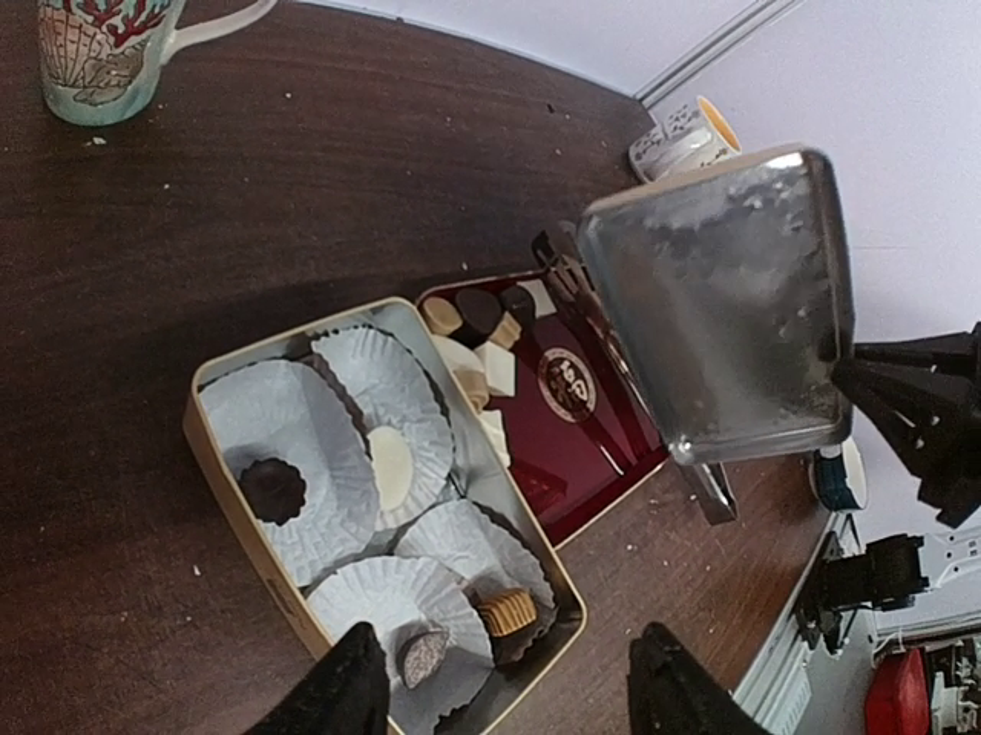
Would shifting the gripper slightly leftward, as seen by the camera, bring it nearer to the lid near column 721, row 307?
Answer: no
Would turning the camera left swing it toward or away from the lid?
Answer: away from
